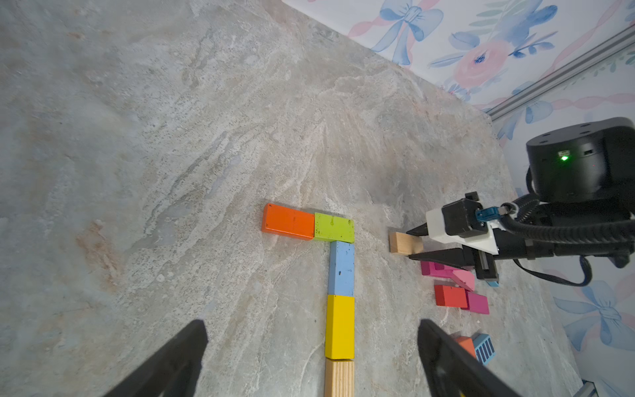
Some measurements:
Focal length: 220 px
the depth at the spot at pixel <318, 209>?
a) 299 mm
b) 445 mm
a
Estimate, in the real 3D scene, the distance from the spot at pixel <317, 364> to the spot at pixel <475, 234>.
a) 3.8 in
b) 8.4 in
b
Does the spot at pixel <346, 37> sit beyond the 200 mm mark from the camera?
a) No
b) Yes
b
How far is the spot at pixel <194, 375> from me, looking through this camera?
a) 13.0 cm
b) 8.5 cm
b
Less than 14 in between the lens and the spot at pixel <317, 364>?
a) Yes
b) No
a
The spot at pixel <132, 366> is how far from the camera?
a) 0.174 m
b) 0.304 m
a
